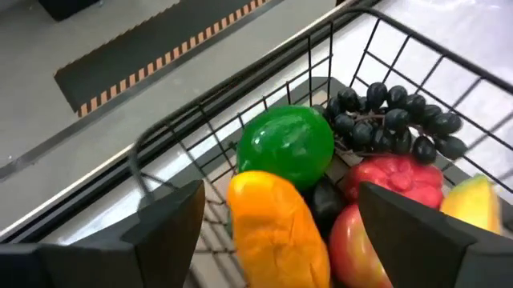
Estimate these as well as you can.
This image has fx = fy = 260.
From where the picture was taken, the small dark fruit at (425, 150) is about 0.201 metres away.
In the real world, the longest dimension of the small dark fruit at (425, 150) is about 0.022 metres.
